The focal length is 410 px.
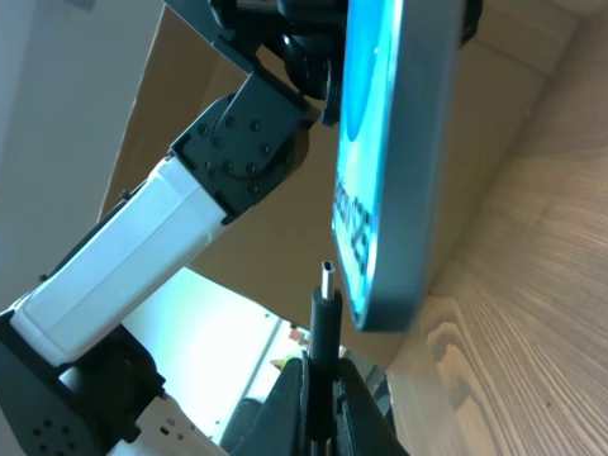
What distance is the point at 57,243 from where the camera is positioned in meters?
2.62

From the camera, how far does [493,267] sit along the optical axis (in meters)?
0.62

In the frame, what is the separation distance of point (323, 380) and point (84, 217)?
2.83m

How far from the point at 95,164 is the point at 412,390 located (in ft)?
7.91

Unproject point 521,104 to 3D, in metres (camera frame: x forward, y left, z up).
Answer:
(0.773, -0.422, 0.240)

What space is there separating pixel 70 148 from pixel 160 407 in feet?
8.49

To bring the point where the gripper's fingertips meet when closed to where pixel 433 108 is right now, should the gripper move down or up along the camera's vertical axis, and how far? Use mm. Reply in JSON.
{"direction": "up", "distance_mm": 48}

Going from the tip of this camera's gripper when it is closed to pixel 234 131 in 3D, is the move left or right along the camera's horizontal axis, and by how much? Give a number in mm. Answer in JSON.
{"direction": "left", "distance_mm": 43}

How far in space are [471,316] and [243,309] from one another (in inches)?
86.39

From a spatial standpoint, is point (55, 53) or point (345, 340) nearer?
point (345, 340)

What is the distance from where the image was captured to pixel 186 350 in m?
2.79

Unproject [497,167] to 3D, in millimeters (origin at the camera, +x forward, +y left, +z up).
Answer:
(789, -381, 119)

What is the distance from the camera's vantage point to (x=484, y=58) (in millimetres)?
763

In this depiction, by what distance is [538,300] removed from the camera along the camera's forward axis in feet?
1.55

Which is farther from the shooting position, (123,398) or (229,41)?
(123,398)

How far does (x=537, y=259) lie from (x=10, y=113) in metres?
2.92

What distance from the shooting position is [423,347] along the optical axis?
752 mm

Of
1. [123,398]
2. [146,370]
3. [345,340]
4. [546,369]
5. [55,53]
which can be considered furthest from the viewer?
[55,53]

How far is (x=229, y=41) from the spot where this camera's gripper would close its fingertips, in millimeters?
203

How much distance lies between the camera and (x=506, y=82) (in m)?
0.77

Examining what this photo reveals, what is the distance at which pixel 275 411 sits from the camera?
2.67 inches

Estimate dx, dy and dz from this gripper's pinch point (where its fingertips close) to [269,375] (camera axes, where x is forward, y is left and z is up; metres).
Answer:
(2.623, 0.230, -0.937)

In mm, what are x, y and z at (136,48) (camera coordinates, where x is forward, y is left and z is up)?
(2369, 953, 1022)

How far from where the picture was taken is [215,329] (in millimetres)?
2734

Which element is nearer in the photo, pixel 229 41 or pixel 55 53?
pixel 229 41

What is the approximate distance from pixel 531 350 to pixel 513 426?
8.4 cm

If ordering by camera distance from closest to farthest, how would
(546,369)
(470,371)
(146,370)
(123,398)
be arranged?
(123,398), (146,370), (546,369), (470,371)
